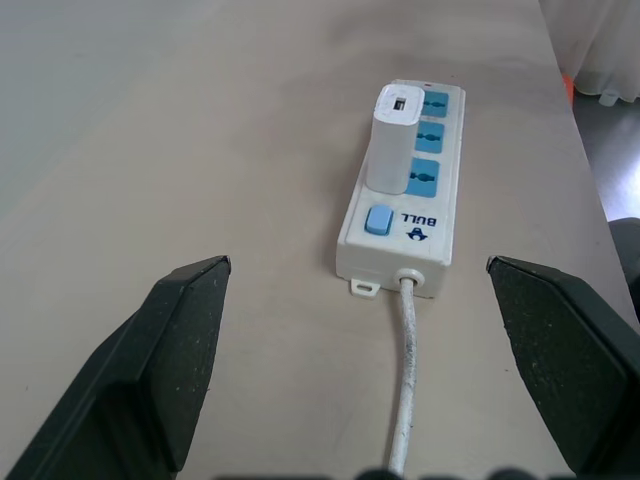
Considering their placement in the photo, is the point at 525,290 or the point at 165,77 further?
the point at 165,77

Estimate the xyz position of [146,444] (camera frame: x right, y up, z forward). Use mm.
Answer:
(-29, -34, 65)

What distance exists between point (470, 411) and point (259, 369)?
101 mm

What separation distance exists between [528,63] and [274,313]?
1.112 ft

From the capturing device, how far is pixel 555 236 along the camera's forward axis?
240mm

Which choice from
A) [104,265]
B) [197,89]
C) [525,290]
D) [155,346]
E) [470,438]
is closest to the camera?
[155,346]

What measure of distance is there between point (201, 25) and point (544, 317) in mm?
480

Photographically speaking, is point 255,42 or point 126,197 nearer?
point 126,197

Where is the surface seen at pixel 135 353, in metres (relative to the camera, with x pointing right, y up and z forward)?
(-0.029, -0.018, 0.062)

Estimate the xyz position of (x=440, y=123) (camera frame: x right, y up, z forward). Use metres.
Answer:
(0.080, 0.078, 0.260)

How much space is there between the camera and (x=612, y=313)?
6.8 centimetres

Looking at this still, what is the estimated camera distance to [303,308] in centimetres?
21.4

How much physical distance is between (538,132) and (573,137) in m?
0.026

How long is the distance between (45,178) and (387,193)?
0.814 feet

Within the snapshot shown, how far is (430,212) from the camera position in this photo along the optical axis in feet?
0.693

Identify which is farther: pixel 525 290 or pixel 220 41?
pixel 220 41

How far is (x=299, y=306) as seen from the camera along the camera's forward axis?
0.215 m

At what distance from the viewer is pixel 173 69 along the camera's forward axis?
37.9 cm

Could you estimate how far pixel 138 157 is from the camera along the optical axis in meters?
0.296

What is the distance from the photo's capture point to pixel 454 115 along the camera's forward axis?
26.6 centimetres

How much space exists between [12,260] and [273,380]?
183 millimetres

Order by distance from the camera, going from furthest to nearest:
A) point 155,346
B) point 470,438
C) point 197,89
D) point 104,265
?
point 197,89 → point 104,265 → point 470,438 → point 155,346

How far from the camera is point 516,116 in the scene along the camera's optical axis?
1.037 ft
